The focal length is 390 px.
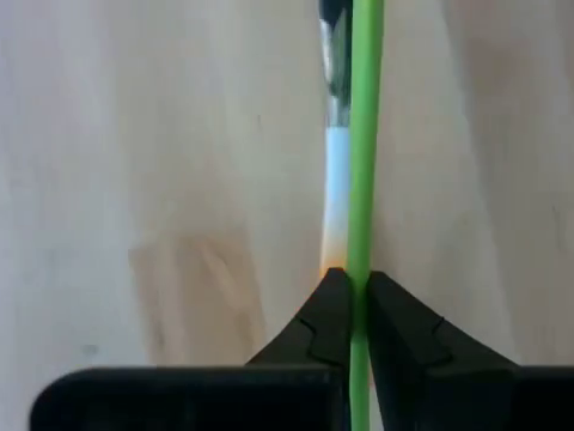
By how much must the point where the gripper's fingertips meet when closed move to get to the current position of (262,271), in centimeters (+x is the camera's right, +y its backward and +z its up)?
(-2.9, -3.3, 0.0)

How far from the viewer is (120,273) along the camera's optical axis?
142 mm

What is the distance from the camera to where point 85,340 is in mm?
142

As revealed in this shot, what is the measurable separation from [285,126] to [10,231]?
0.10m

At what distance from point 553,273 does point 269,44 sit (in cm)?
13.6

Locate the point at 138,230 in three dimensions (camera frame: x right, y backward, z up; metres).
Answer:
(-0.052, -0.142, -0.005)

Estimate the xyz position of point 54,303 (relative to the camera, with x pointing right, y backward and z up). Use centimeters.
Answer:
(-8.1, -14.3, -3.1)

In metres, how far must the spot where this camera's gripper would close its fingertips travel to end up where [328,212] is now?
0.04

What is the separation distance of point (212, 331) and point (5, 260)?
2.99 inches

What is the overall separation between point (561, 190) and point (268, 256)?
0.372 feet

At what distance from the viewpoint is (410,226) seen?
5.48 inches

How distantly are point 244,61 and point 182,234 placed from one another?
66 millimetres

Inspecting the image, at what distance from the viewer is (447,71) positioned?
0.458ft

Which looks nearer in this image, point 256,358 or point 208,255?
point 256,358

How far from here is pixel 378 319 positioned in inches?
3.20

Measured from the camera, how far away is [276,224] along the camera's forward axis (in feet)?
0.46

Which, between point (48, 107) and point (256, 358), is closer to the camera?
point (256, 358)

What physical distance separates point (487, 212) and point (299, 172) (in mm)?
72

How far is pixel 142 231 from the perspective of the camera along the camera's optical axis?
0.466 ft

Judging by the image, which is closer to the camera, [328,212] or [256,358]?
[256,358]

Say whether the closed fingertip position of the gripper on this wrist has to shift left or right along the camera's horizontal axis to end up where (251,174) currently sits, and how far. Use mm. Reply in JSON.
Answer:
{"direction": "left", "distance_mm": 33}

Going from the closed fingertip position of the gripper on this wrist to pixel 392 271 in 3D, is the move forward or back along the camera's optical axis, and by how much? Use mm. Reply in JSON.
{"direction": "forward", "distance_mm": 31}

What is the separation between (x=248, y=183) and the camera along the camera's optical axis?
14.1 cm

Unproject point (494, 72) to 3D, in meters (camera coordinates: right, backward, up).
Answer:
(0.078, -0.139, 0.054)

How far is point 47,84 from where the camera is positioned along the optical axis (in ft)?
0.47
